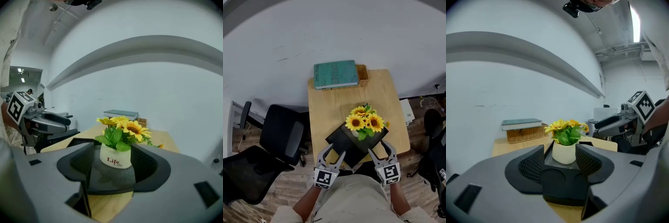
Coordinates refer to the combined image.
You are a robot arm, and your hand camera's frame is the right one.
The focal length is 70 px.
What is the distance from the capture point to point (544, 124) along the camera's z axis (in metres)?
0.549

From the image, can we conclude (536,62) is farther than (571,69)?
No

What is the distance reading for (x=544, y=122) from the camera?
2.086 feet

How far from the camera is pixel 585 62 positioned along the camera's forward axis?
3.369ft

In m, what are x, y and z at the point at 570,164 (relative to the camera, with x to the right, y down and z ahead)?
(0.048, 0.202, 0.205)

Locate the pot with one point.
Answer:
(565, 153)

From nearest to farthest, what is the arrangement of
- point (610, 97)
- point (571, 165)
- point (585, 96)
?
point (571, 165) → point (585, 96) → point (610, 97)

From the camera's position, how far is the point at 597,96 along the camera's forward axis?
1.811 meters

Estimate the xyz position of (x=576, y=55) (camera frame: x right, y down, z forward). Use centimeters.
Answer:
(27.5, -87.1, 80.5)

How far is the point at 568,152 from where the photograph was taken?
20.6 cm

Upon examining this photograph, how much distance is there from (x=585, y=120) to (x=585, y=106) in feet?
0.921

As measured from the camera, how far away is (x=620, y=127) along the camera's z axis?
0.401 feet

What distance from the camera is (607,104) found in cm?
220.7

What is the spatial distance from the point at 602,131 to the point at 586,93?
1.319 metres

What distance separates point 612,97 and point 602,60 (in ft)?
5.174

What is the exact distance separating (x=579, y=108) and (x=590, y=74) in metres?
0.767

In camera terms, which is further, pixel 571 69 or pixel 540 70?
pixel 571 69

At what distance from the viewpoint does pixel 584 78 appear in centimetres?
95.6
